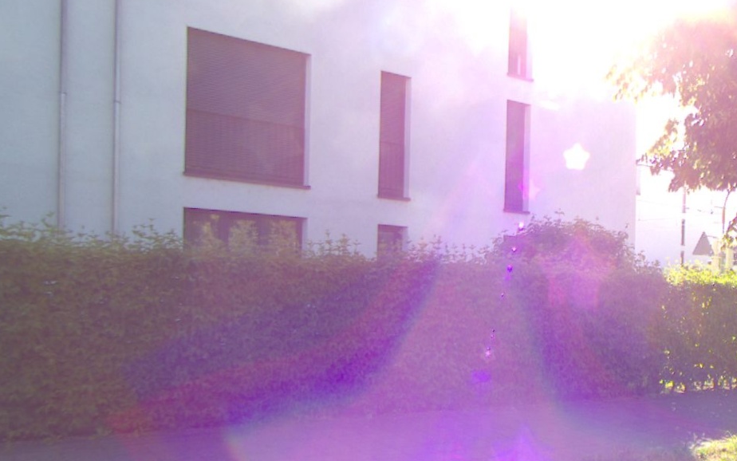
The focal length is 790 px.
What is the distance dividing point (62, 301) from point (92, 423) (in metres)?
1.06

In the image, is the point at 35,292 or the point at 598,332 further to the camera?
the point at 598,332

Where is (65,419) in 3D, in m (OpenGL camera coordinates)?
(-2.45, -1.50, -6.86)

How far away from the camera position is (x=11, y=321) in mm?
6647

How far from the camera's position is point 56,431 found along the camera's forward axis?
6944 millimetres

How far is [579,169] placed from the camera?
713 inches

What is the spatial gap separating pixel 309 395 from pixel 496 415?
193 centimetres

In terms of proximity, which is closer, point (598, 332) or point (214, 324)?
point (214, 324)

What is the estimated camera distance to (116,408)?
7187mm

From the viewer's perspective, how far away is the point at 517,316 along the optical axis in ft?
29.4

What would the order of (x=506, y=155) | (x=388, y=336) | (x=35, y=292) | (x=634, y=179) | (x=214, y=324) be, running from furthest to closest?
(x=634, y=179), (x=506, y=155), (x=388, y=336), (x=214, y=324), (x=35, y=292)

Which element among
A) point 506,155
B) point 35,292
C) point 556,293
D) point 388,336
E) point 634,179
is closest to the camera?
point 35,292

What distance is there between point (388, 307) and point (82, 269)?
284 centimetres

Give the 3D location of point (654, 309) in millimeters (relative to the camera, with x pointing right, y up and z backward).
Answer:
(3790, -988, -10031)

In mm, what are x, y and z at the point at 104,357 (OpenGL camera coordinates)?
(-2162, -1034, -6951)

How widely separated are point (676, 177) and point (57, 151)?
9.12 metres

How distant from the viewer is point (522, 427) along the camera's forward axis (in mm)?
7361

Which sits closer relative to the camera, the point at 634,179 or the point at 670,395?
the point at 670,395

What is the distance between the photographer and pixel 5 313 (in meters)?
6.64

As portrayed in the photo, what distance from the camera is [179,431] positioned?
6917mm

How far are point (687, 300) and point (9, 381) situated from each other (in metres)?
7.79

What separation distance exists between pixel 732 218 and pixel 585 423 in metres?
2.45

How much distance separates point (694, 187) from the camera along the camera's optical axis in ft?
26.4
